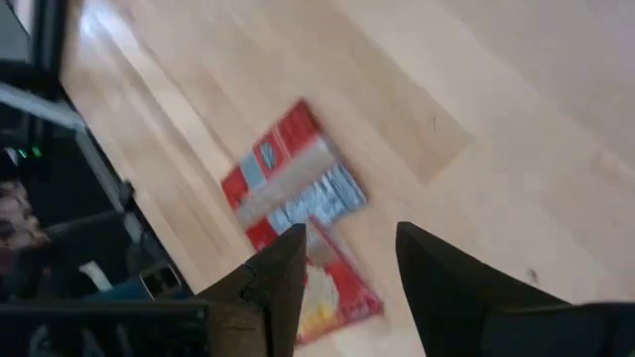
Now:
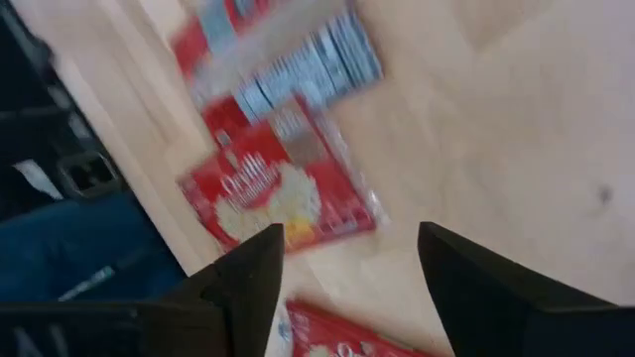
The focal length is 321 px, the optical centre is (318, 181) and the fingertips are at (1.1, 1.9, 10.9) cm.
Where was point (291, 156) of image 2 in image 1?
[312, 260]
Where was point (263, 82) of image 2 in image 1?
[287, 210]
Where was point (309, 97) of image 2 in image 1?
[320, 219]
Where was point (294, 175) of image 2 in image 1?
[316, 273]
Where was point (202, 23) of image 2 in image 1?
[242, 170]
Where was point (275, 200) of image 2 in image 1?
[306, 294]
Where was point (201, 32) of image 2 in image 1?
[242, 176]
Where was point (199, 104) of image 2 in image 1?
[244, 225]
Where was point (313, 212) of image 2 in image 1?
[334, 301]
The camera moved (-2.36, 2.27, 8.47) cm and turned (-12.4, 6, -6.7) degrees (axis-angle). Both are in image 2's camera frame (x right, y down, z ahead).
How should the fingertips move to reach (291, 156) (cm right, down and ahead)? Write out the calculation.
Same point in image 1: (312, 260)
Lens distortion: small
With the camera's turn undone = (312, 260) rotated by (12.4, -6, 6.7) degrees = (274, 186)
Parallax in y = 186 - 156 = 30 px
Pixels from centre = 186 - 181 = 5 px
Depth = (focal length · move down - pixels from centre · move ahead) / parallax = (321 · 2.27 - 5 · 8.47) / 30 = (728.67 - 42.35) / 30 = 686.32 / 30 = 22.9 cm
Right of the camera = (x - centre x) · depth / focal length = (291 - 318) · 22.9 / 321 = -1.9 cm
Down from the camera = (y - centre y) · depth / focal length = (156 - 181) · 22.9 / 321 = -1.8 cm
From the fingertips = (right, down, depth) - fingertips = (-1.9, -1.8, 22.9) - (1.1, 1.9, 10.9) = (-3.0, -3.7, 12.0) cm
Is that point where the fingertips would close? no
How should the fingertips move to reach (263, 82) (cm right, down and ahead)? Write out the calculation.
Same point in image 1: (287, 210)
Lens distortion: small
With the camera's turn undone = (287, 210) rotated by (12.4, -6, 6.7) degrees = (253, 134)
Parallax in y = 134 - 82 = 52 px
Pixels from centre = 134 - 181 = -47 px
Depth = (focal length · move down - pixels from centre · move ahead) / parallax = (321 · 2.27 - (-47) · 8.47) / 52 = (728.67 - (-398.09)) / 52 = 1126.76 / 52 = 21.7 cm
Right of the camera = (x - centre x) · depth / focal length = (263 - 318) · 21.7 / 321 = -3.7 cm
Down from the camera = (y - centre y) · depth / focal length = (82 - 181) · 21.7 / 321 = -6.7 cm
From the fingertips = (right, down, depth) - fingertips = (-3.7, -6.7, 21.7) - (1.1, 1.9, 10.9) = (-4.8, -8.6, 10.8) cm
Is that point where the fingertips would close? no
